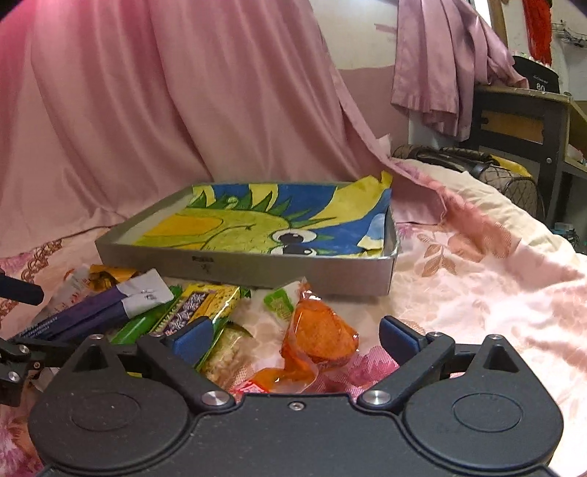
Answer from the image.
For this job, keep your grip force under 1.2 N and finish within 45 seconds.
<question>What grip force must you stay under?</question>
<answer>1.2 N</answer>
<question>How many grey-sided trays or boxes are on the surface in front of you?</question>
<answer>One</answer>
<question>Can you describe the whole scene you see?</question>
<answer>A pink floral cloth covers the surface, and a pile of brightly coloured packages lies near your black gripper. Behind the pile is a grey-sided box with a yellow, green and blue pattern inside. Pink fabric hangs in the background, and a dark piece of furniture stands on the right.</answer>
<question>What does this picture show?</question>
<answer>It shows a pile of colourful wrapped items in front of a grey-sided box on a pink patterned cloth, with black gripper parts in the foreground.</answer>
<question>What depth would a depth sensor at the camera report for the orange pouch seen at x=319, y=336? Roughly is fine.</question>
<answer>15 cm.</answer>
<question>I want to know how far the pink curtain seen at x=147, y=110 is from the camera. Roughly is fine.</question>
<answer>42 cm.</answer>
